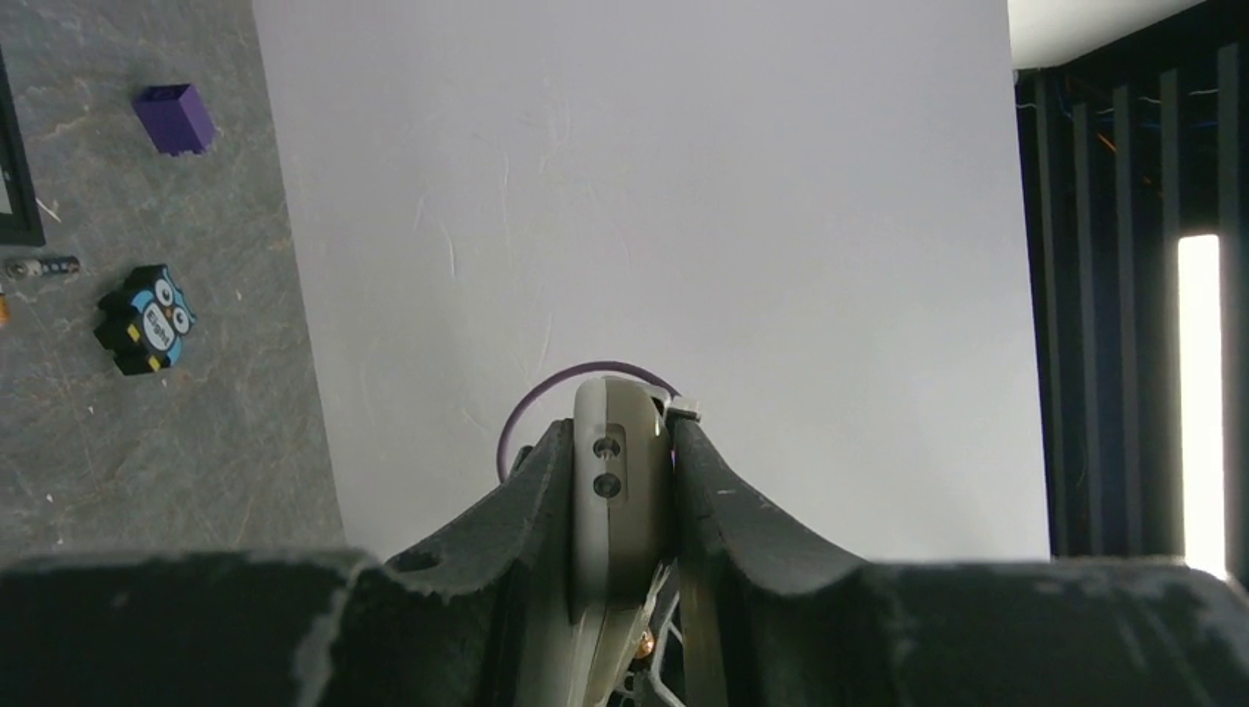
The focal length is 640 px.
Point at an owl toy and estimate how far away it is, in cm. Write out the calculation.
Location: (149, 320)
Endpoints: (107, 350), (182, 295)
Span in pixels = sqrt((182 - 107)^2 + (350 - 295)^2) = 93 px
Real span ≈ 6.3 cm
Distance = focal length * real span / span in pixels = 640 * 6.3 / 93 = 43.4 cm
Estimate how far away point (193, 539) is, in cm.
44.8
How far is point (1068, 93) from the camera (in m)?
2.046
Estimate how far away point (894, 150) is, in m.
0.811
